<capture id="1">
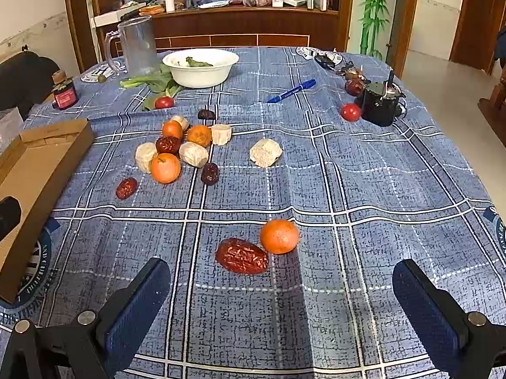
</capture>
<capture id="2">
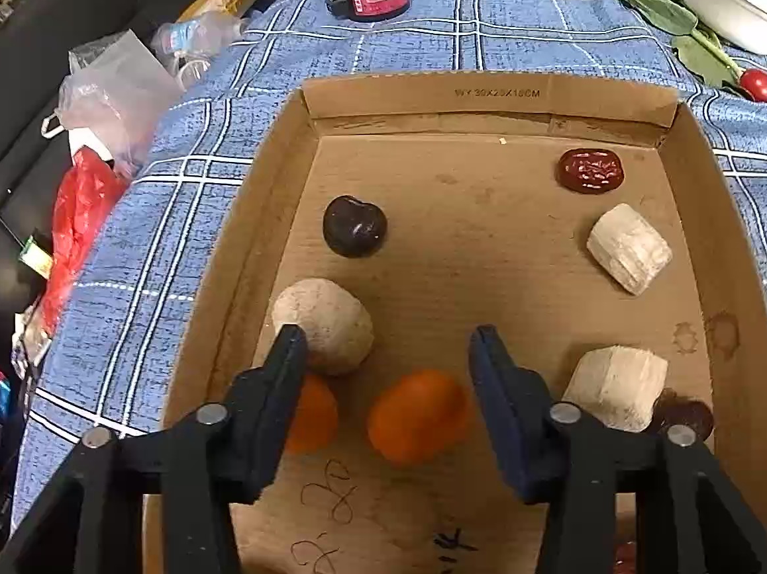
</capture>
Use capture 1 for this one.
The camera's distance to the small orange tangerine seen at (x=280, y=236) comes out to 221 millimetres.
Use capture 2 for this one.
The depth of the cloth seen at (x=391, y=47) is 269 millimetres.
